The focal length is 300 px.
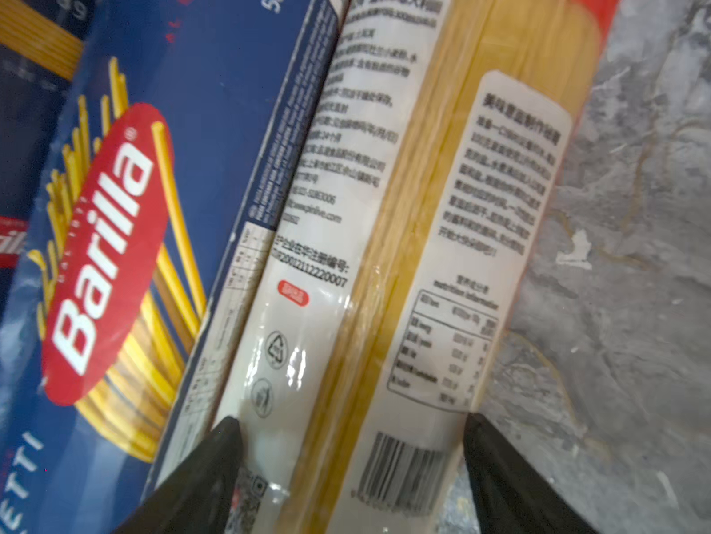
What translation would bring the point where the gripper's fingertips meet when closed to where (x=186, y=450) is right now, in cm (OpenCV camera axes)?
(-5.3, 0.8, 0.3)

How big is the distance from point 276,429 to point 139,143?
0.285ft

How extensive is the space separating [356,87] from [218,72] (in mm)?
39

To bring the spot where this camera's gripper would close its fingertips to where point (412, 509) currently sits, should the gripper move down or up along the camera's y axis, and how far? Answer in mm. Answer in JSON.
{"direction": "down", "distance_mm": 20}

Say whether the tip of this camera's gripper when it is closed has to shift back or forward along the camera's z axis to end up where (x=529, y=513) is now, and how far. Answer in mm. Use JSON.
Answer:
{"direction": "back", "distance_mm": 27}

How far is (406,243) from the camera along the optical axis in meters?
0.088

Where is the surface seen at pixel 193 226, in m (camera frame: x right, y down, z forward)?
(-0.046, -0.011, 0.083)

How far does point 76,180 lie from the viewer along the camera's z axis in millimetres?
88

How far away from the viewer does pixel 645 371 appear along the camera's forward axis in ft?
0.354

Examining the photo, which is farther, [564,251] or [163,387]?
[564,251]

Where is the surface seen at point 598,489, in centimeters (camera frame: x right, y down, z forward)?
(8.7, 7.4, 10.9)

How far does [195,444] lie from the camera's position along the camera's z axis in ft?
0.328

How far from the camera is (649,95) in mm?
108

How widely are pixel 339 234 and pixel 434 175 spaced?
0.106 feet

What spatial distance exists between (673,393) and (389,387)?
104 mm

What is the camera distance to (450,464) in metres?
0.095

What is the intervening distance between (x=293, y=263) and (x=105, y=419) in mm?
66

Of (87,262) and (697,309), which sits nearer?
(87,262)

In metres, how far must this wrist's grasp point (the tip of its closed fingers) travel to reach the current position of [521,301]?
0.076

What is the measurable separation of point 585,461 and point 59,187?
19.7cm

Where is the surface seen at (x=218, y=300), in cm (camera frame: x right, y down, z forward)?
(-4.2, 1.0, 9.0)

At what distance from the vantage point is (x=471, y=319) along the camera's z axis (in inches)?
3.52

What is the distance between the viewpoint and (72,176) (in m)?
0.089

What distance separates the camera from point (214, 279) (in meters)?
0.088
